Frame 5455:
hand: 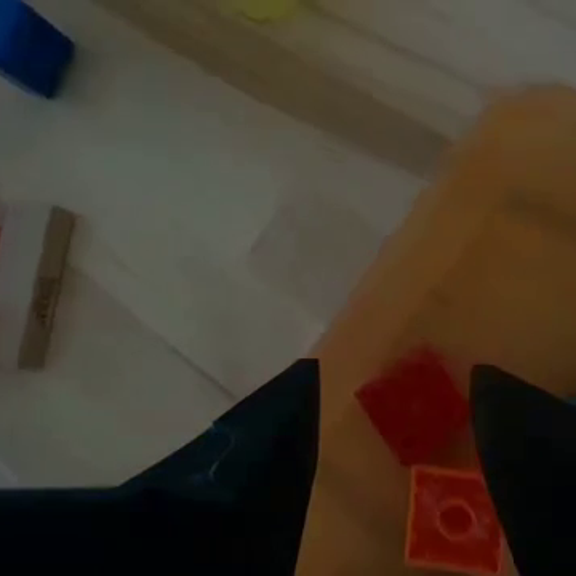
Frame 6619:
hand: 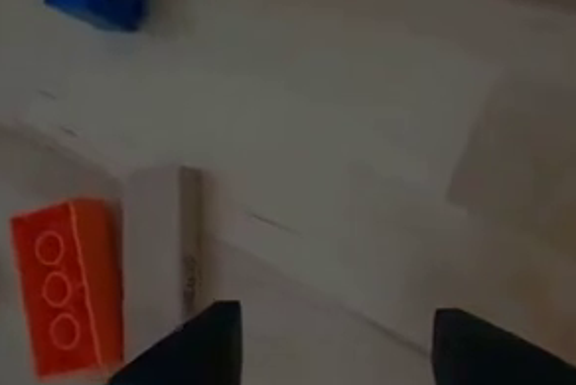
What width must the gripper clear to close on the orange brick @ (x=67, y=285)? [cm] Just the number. 3.9
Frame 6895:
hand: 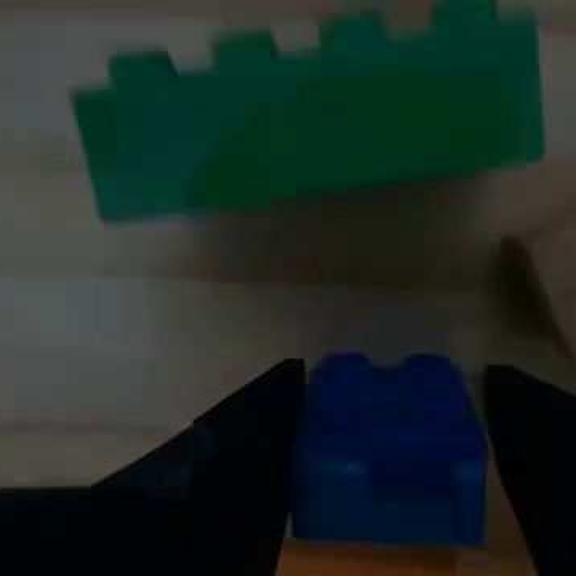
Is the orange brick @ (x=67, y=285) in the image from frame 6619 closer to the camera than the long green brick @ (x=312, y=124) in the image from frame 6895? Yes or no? No
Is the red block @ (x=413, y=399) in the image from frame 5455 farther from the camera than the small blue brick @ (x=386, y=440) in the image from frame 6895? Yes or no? Yes
